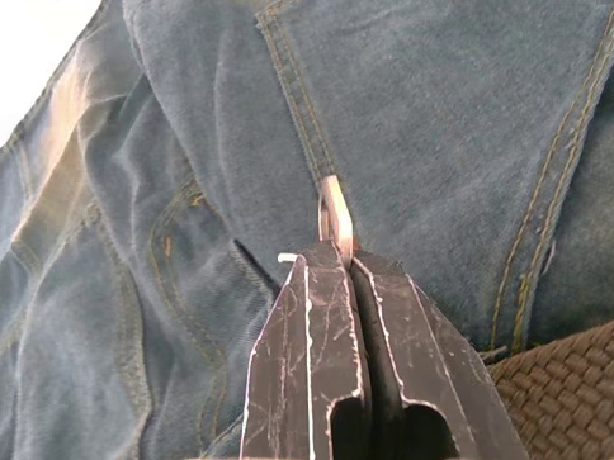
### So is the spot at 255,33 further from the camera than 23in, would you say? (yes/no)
no

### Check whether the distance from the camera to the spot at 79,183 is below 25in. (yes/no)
yes

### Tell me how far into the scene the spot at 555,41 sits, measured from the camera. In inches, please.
5.2in

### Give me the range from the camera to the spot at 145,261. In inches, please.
9.6in

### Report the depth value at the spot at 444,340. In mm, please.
69mm

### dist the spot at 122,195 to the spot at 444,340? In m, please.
0.241m

